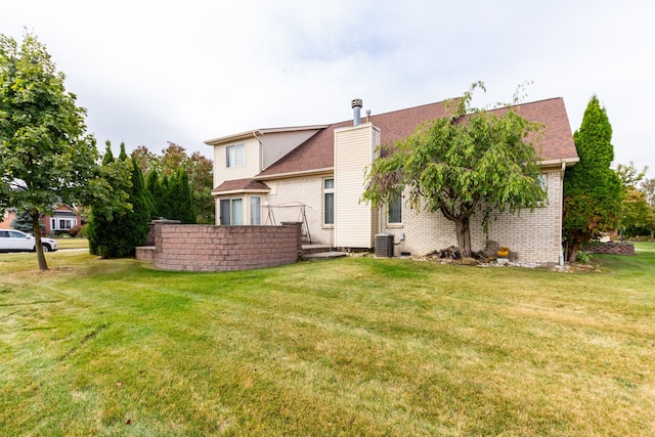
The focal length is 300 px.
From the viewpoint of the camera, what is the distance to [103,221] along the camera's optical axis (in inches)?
433

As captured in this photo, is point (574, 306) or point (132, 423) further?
point (574, 306)

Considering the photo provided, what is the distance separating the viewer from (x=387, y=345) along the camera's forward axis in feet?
10.8

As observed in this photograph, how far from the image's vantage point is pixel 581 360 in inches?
117

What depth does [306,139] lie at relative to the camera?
1603cm

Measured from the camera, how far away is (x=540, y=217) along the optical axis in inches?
355

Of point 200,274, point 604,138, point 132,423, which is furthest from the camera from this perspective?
point 604,138

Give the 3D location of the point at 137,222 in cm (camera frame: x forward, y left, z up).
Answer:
(1170, 747, -16)

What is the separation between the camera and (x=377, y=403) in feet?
7.43

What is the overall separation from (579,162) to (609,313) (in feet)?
22.8

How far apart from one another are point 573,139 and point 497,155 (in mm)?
4537

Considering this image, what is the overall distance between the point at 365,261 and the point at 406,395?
668 centimetres

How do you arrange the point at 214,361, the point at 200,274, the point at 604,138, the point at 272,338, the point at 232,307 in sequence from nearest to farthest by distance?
the point at 214,361 → the point at 272,338 → the point at 232,307 → the point at 200,274 → the point at 604,138

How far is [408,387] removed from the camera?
2479 millimetres

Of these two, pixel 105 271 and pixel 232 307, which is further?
pixel 105 271

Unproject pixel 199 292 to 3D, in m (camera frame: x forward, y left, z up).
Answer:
(5.70, 2.46, -1.41)

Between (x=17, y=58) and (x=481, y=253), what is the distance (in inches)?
545

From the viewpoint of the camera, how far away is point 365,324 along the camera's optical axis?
3.94 metres

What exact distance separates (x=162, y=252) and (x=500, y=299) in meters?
8.63

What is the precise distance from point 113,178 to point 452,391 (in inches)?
383

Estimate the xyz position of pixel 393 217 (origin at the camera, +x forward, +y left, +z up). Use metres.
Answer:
(11.27, -2.50, 0.04)

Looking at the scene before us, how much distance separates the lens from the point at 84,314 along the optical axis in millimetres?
4422

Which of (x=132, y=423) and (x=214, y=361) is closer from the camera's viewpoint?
(x=132, y=423)
